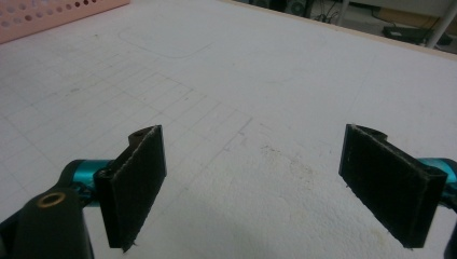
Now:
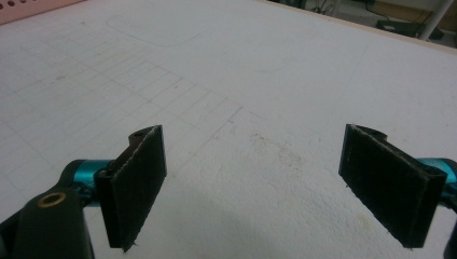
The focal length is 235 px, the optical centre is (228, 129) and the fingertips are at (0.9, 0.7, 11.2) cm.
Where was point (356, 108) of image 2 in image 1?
[366, 119]
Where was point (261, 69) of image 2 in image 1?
[270, 80]
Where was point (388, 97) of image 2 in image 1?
[398, 108]
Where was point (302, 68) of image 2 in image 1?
[310, 78]
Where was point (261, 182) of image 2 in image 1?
[273, 195]
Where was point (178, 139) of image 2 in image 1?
[189, 151]
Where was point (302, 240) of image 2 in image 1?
[315, 254]
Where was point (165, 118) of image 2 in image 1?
[176, 130]
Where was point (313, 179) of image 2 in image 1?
[324, 192]
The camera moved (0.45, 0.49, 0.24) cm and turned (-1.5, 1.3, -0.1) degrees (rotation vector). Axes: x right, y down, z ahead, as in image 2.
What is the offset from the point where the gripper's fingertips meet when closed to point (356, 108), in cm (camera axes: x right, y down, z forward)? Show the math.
Match in image 1: (366, 119)
Lens distortion: small
With the camera's turn undone = (366, 119) rotated by (1.5, -1.3, 0.1) degrees = (359, 113)
Disparity in y = 113 - 108 = 5 px, too small to triangulate
Depth ≈ 23.1 cm
Right of the camera = (x - centre x) · depth / focal length = (356 - 228) · 23.1 / 235 = 12.6 cm
Down from the camera = (y - centre y) · depth / focal length = (108 - 129) · 23.1 / 235 = -2.1 cm
Offset = (right, down, depth) - fingertips = (12.6, -2.1, 23.1) - (0.9, 0.7, 11.2) = (11.7, -2.8, 11.9) cm
Would closing now pinch that exact spot? no
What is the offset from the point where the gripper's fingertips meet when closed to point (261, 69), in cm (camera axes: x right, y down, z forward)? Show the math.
Match in image 1: (270, 80)
Lens distortion: small
With the camera's turn undone = (270, 80) rotated by (1.5, -1.3, 0.1) degrees = (265, 74)
Disparity in y = 74 - 69 = 5 px, too small to triangulate
Depth ≈ 27.3 cm
Right of the camera = (x - centre x) · depth / focal length = (261 - 228) · 27.3 / 235 = 3.8 cm
Down from the camera = (y - centre y) · depth / focal length = (69 - 129) · 27.3 / 235 = -7.0 cm
Offset = (right, down, depth) - fingertips = (3.8, -7.0, 27.3) - (0.9, 0.7, 11.2) = (2.9, -7.7, 16.1) cm
Would closing now pinch that exact spot? no
